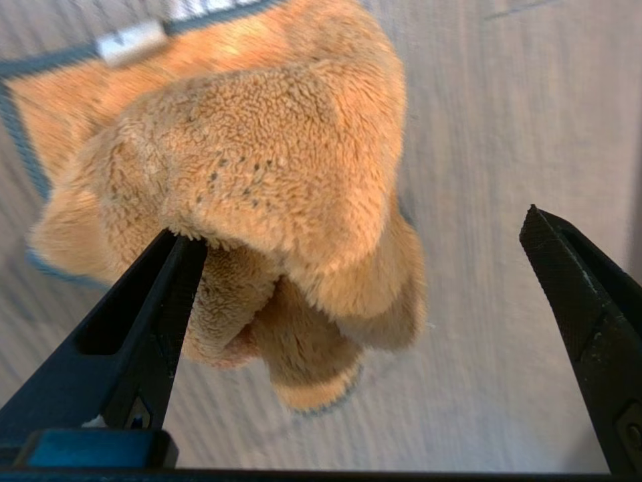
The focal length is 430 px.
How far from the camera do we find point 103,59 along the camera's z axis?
14.8cm

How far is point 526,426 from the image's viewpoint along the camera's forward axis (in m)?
0.301

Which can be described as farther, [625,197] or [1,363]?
[625,197]

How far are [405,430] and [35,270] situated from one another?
8.34 inches

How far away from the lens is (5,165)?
150 mm

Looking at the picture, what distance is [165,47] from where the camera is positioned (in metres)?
0.151

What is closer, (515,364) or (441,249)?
(441,249)

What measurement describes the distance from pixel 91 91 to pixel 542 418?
337mm

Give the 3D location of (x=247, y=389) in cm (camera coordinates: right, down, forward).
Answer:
(-3.9, 7.6, 22.1)

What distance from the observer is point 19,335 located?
172mm

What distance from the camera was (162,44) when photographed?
5.93 inches

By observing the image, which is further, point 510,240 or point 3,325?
point 510,240

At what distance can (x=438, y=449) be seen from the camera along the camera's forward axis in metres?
0.277

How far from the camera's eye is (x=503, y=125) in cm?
21.3

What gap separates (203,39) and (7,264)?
0.361 ft

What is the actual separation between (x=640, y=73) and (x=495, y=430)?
0.769 ft

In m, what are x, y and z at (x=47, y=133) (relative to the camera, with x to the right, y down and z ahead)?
(-0.095, -0.037, 0.150)

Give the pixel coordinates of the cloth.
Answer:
(255, 161)
